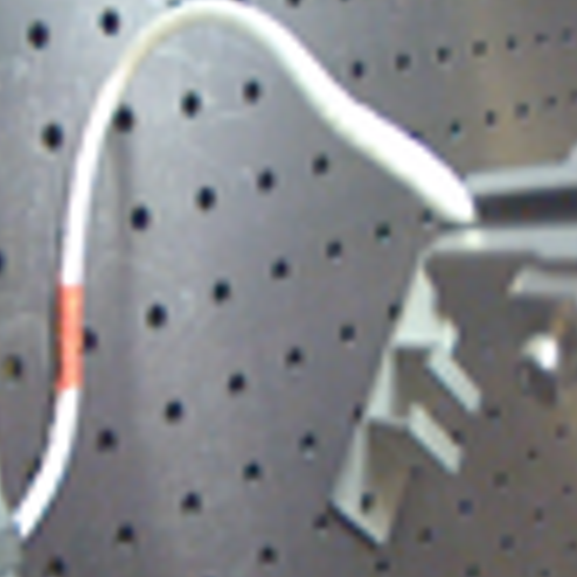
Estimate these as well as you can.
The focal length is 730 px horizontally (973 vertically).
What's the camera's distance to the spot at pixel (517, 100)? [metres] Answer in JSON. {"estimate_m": 0.337}
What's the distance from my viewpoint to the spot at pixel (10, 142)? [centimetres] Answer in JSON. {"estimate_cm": 21.1}
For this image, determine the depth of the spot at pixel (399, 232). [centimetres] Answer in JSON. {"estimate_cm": 29.4}
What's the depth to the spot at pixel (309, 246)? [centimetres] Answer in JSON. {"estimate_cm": 27.0}
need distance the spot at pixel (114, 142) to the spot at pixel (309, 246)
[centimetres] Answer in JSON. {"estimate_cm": 7.9}
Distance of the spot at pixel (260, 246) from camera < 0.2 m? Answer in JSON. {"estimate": false}
